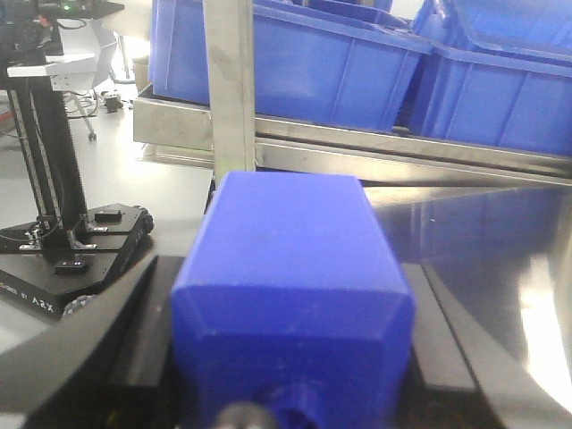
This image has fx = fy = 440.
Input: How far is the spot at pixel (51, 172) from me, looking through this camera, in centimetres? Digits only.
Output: 142.2
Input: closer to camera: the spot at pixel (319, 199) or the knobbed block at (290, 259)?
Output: knobbed block at (290, 259)
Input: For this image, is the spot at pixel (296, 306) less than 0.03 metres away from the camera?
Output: No.
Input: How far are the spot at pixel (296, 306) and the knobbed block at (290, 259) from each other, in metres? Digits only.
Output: 0.012
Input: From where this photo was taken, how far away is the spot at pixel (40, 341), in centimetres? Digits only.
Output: 7.4
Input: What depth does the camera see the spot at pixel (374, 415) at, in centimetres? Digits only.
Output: 7.7
